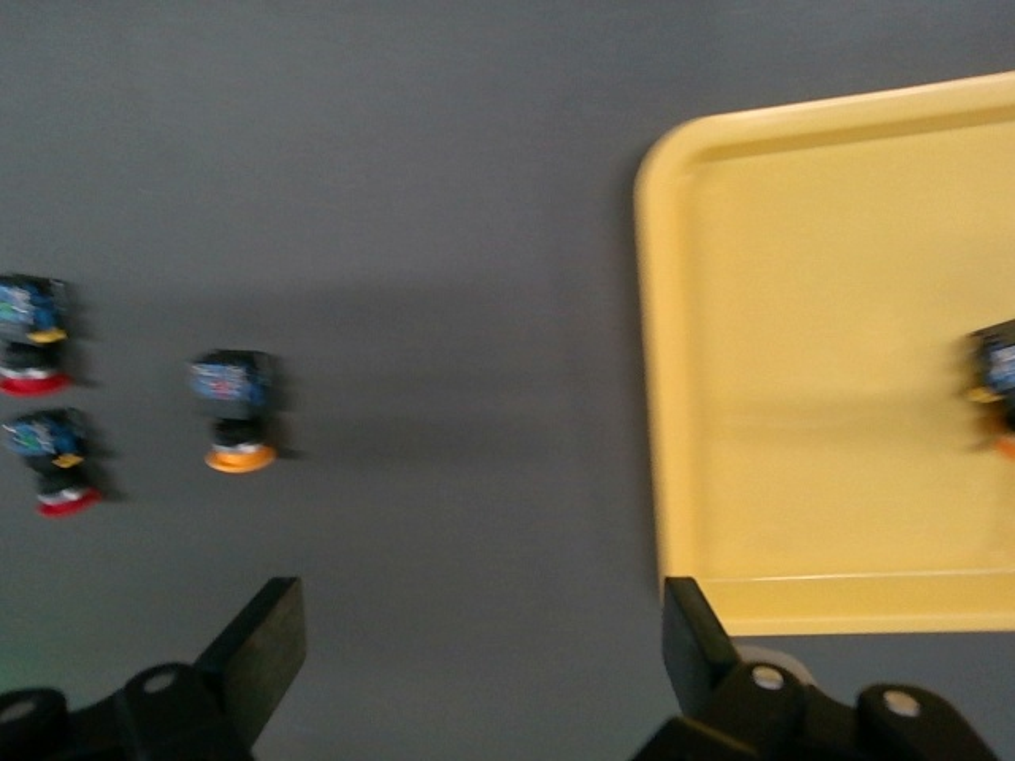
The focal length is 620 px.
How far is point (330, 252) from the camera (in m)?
0.380
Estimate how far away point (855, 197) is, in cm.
32.6
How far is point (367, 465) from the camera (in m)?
0.438
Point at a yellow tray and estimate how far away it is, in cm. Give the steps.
Pixel: (827, 241)
Endpoints: (647, 358), (964, 352)
Size in pixels = sqrt((964 - 647)^2 + (358 - 352)^2) = 317 px
Real size: about 18.5 cm
Distance = focal length * real size / size in pixels = 620 * 18.5 / 317 = 36.2 cm
